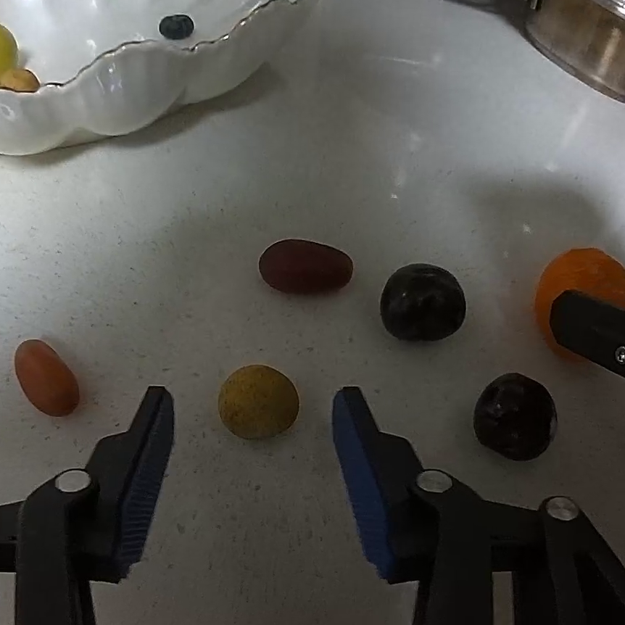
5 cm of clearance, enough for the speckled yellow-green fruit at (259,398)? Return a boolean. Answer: true
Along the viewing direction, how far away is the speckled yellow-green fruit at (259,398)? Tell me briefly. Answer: The speckled yellow-green fruit at (259,398) sits 12.0 cm from the camera.
